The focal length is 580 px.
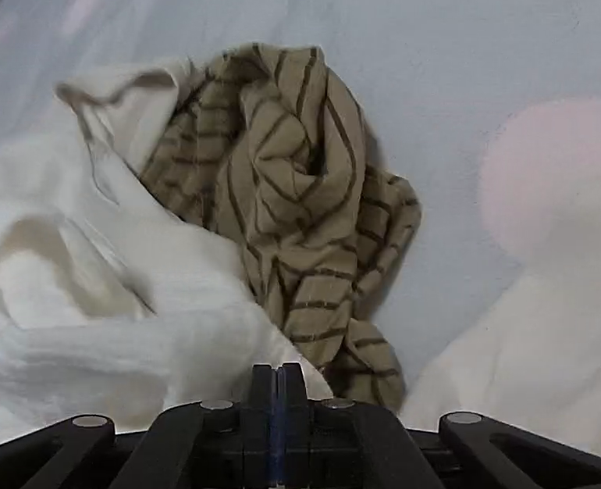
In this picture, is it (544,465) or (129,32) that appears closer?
(544,465)

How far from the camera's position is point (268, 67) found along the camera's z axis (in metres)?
0.215

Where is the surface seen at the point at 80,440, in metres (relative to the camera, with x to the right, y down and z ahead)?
(-0.036, 0.032, 0.087)

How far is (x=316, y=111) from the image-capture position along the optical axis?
0.666ft

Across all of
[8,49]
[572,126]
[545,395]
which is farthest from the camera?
[8,49]

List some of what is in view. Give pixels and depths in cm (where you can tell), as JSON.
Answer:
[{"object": "tan striped garment", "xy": [301, 180], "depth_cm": 19.1}, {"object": "white knitted garment", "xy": [90, 297]}]

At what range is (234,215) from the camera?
20.2 cm

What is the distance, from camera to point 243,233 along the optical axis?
0.198 metres

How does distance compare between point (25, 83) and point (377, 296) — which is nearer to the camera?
point (377, 296)

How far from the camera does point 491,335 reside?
0.620 feet

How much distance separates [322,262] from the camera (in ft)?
0.619

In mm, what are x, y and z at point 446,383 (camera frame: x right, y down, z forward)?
(49, 47, 189)

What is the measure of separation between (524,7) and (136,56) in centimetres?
23.8

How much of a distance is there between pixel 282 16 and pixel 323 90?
121 millimetres

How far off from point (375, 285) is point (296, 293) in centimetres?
3.2

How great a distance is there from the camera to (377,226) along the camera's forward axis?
0.207 metres

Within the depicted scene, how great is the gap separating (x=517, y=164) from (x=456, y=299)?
58 mm

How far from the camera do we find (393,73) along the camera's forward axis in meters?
0.253
